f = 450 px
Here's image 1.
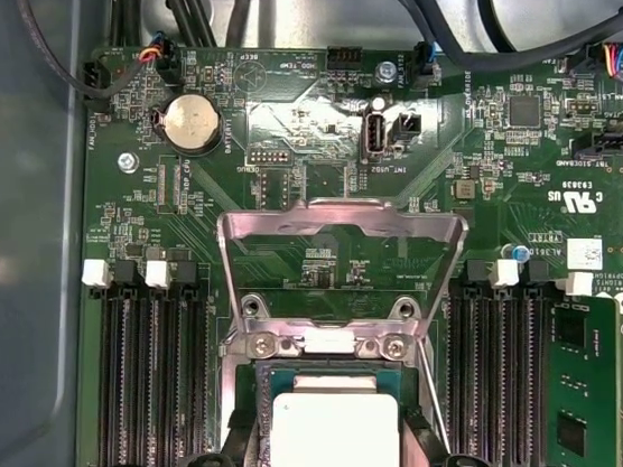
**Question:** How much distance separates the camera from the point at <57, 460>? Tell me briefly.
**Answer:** Approximately 0.147 m.

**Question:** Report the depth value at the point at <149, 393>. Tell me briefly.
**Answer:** The point at <149, 393> sits about 0.156 m away.

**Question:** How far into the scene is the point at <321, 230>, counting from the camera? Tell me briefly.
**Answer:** About 0.163 m from the camera.

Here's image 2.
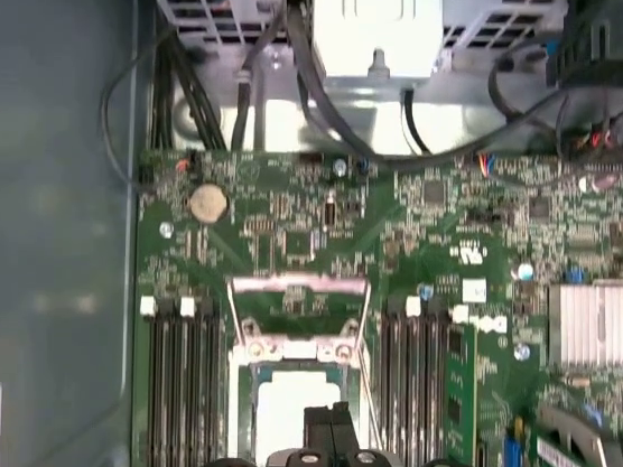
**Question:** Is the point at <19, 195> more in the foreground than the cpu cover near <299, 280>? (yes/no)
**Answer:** Yes

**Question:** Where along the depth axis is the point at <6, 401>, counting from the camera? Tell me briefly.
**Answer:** Close to 0.139 m.

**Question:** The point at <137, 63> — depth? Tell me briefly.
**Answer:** Roughly 0.221 m from the viewpoint.

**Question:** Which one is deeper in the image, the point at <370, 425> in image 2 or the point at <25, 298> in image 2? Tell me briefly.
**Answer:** That would be the point at <370, 425> in image 2.

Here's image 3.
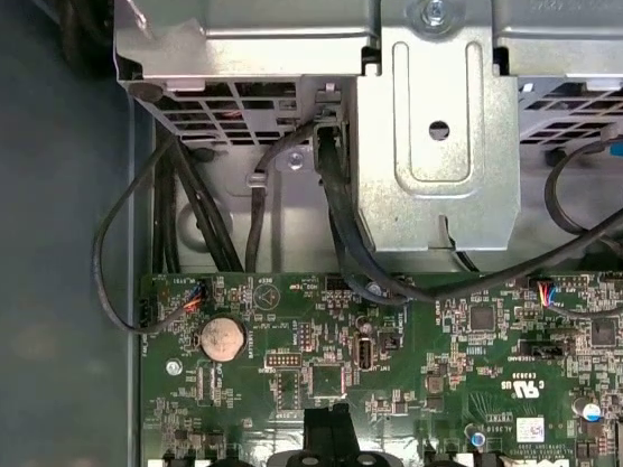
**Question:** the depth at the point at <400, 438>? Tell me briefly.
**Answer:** It's 0.207 m away.

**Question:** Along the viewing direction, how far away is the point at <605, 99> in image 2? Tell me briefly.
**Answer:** 0.233 m, roughly.

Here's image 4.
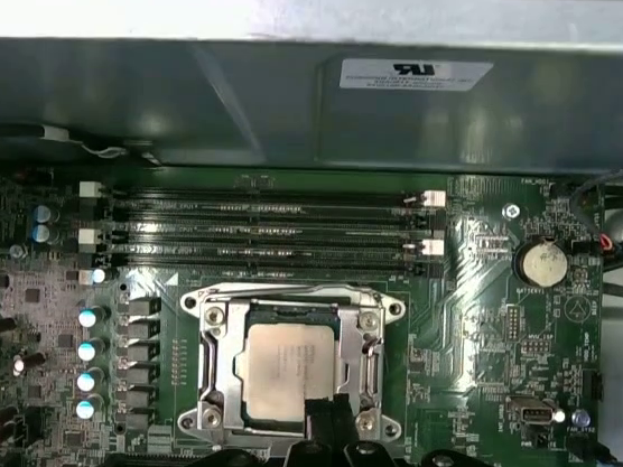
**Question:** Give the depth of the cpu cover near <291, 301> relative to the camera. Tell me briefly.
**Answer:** I'd estimate 0.202 m.

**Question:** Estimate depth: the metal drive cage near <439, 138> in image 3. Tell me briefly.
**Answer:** Maybe 0.134 m.

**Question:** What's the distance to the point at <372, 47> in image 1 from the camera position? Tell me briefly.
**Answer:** Close to 0.181 m.

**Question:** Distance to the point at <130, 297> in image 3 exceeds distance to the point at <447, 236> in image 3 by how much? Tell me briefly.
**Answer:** by 0.070 m

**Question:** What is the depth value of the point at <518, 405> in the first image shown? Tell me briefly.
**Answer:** 0.156 m from the camera.

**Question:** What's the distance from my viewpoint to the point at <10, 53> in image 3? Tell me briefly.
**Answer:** It's about 0.122 m away.

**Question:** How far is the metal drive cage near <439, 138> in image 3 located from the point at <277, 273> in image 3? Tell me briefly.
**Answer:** approx 0.106 m

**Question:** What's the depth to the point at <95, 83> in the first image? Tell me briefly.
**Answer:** It's 0.156 m away.

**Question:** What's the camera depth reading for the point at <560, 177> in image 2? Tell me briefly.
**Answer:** 0.247 m or so.

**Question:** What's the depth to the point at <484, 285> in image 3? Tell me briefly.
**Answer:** Roughly 0.204 m.

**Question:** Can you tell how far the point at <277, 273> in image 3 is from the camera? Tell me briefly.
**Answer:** Approximately 0.211 m.

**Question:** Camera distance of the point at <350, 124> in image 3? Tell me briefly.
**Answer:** About 0.146 m from the camera.

